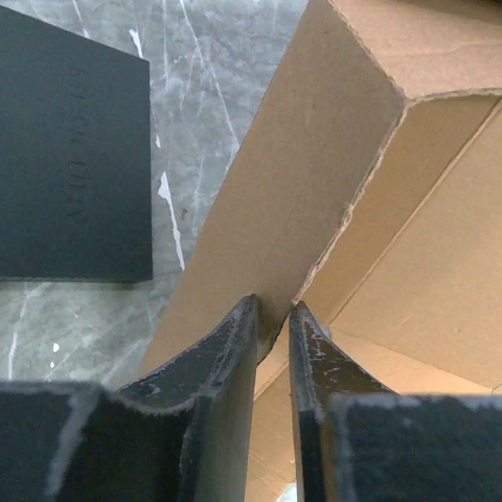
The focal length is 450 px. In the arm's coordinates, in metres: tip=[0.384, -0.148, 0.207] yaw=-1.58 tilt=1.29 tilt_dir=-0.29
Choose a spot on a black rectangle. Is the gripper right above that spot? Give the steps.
Black rectangle: pixel (61, 225)
Where the gripper would land: (274, 306)
Offset right in the image ≈ -0.023 m
Offset up in the image ≈ 0.064 m
Image right, in the arm's axes = (cos(yaw), sin(yaw)) = (cos(-1.58), sin(-1.58)) = (-0.009, -1.000)
Image up, in the arm's axes = (-sin(yaw), cos(yaw)) = (1.000, -0.009)
Move = offset right × image right + offset up × image up = -0.023 × (-0.009, -1.000) + 0.064 × (1.000, -0.009) = (0.064, 0.022) m
New position = tip + move = (0.384, -0.148) + (0.064, 0.022) = (0.448, -0.126) m
Length of the move = √(0.064² + 0.022²) = 0.068 m
Lined up (within 0.02 m)? 0.068 ≥ 0.02, so no
